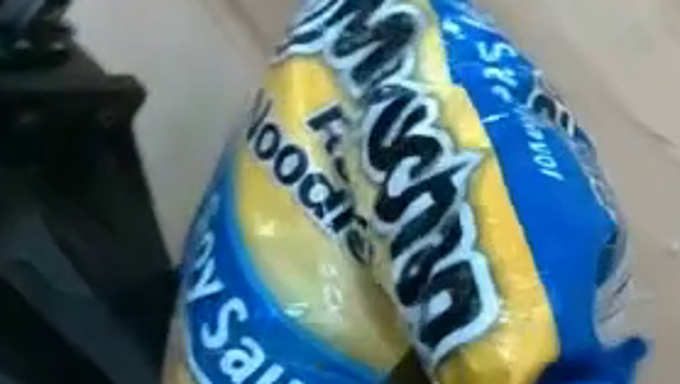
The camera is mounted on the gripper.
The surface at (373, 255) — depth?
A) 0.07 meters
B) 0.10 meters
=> B
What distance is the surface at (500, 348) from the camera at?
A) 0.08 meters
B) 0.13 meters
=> A
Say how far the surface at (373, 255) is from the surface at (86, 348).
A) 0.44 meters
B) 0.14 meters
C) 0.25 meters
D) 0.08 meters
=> D
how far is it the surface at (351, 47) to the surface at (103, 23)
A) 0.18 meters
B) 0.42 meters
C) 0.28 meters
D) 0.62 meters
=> A
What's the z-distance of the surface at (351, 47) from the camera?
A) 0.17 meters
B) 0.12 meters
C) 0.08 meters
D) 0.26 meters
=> B
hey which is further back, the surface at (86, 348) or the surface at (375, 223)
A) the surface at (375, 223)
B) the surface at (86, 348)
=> B
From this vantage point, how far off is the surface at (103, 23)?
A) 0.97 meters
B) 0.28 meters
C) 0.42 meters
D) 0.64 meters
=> B
